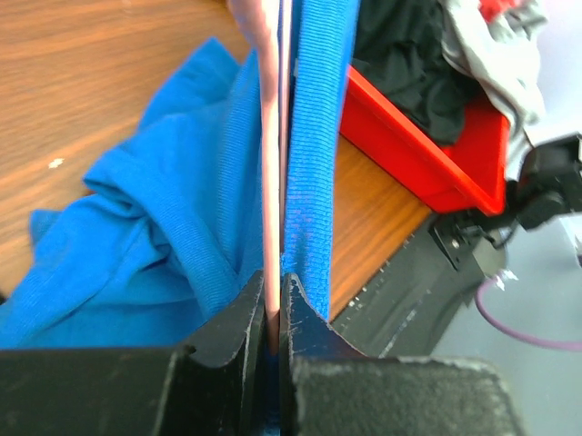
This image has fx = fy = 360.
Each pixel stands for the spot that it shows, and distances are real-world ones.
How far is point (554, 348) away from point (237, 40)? about 0.626 m
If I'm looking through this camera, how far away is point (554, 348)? about 0.545 m
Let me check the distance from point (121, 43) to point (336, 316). about 0.300 m
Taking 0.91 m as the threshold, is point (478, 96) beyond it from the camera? no
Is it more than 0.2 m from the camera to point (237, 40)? yes
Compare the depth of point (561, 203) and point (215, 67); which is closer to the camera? point (215, 67)
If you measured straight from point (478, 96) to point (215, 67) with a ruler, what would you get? about 0.390 m
